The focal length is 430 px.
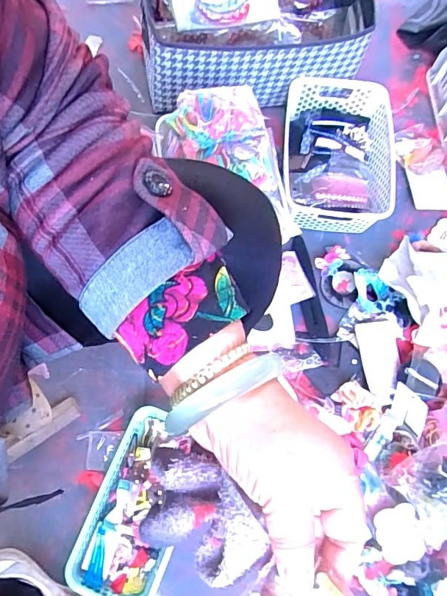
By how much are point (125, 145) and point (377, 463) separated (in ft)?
2.124

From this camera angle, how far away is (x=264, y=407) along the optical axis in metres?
0.210

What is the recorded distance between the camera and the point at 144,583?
62.9 centimetres

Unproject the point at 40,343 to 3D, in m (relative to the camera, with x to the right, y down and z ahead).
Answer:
(-0.160, 0.040, 0.365)

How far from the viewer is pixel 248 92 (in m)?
0.679

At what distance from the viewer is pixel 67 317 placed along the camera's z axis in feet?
1.162

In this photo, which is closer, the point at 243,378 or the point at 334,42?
the point at 243,378

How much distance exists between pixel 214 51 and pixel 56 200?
1.988 feet

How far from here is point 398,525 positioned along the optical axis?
653 millimetres

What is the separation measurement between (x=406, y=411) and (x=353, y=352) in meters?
0.123

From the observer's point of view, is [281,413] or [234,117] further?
[234,117]

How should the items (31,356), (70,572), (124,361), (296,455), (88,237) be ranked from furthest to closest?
(124,361) → (70,572) → (31,356) → (88,237) → (296,455)

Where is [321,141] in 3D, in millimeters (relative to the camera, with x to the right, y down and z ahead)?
(188, -302, 834)

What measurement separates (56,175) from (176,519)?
210mm

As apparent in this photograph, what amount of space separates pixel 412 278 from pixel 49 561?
0.714 meters

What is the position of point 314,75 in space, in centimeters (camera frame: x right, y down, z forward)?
(17.1, -42.4, 82.2)

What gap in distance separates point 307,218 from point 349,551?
2.048 ft

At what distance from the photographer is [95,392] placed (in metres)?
0.711

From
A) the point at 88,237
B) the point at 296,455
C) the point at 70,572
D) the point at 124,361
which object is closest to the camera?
the point at 296,455

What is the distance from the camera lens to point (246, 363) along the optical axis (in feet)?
0.728

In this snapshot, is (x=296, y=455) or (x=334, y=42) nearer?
(x=296, y=455)

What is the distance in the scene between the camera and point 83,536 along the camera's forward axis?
2.027 feet

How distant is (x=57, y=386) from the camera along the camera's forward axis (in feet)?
2.333
